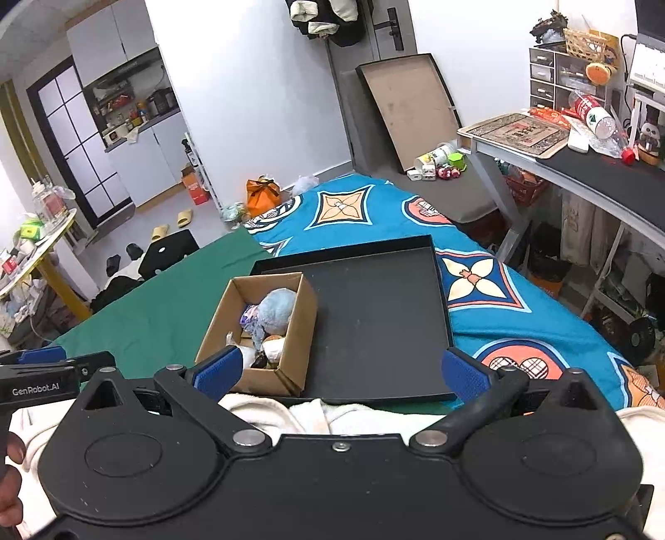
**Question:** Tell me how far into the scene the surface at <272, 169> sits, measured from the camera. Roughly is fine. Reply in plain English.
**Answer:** It's about 1.79 m away.

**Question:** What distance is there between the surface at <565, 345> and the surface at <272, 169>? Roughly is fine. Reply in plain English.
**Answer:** The distance is about 1.76 m.

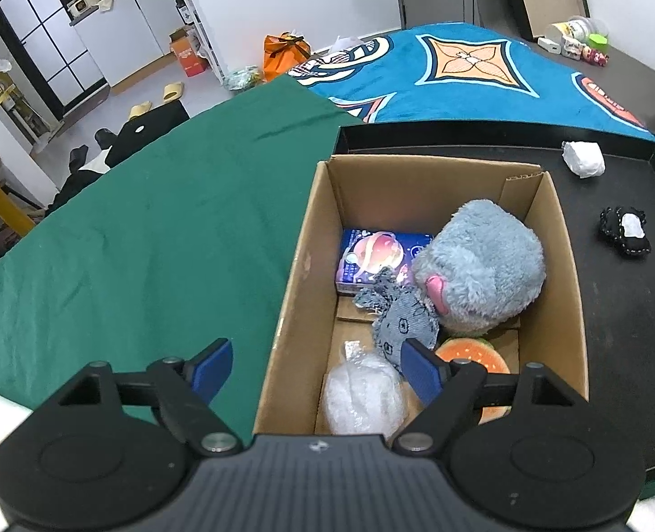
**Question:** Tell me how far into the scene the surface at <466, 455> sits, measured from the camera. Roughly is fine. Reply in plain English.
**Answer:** It's about 0.05 m away.

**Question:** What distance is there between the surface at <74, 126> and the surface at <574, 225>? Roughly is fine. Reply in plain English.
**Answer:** The distance is about 3.01 m.

